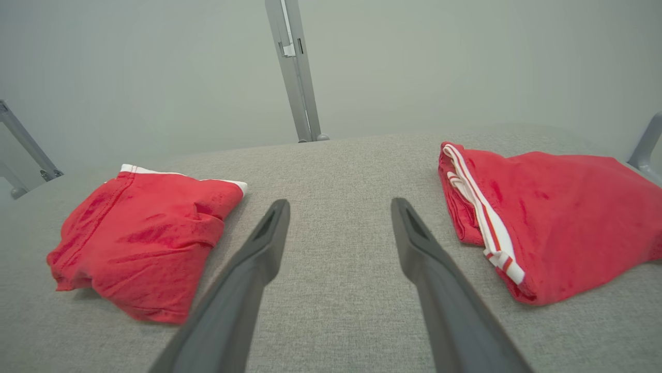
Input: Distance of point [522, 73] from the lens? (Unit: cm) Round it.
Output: Approximately 61 centimeters.
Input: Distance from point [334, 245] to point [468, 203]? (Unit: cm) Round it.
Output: Approximately 13 centimeters.
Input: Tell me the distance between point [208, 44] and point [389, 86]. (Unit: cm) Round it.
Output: Approximately 46 centimeters.
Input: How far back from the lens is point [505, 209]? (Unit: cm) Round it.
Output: Approximately 23 centimeters.
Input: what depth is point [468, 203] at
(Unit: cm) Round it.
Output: Approximately 24 centimeters.
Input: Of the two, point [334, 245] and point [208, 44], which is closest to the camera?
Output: Point [334, 245].
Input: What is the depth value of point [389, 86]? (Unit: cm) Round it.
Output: Approximately 65 centimeters.
